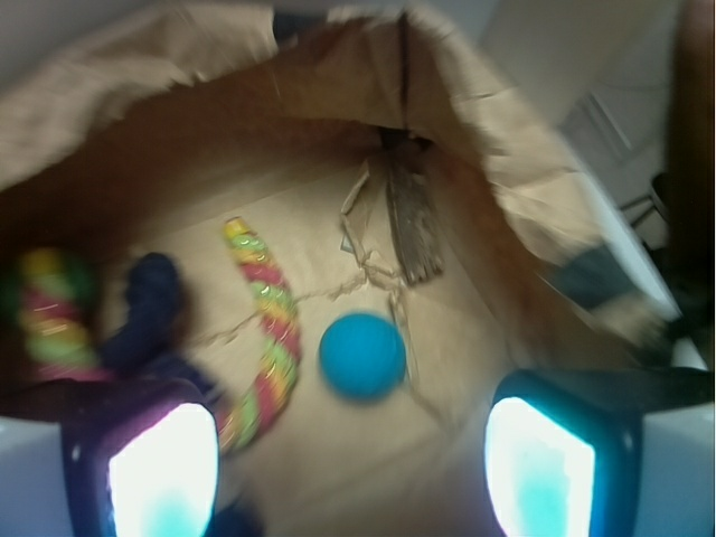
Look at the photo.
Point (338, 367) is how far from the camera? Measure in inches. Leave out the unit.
6.6
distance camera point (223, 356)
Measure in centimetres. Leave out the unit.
18.5
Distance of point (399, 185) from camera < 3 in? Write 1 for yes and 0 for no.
0
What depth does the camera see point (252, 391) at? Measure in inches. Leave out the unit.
6.9
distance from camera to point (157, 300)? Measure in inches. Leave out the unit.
6.2
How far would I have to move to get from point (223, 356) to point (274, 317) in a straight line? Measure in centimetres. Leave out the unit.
3.4
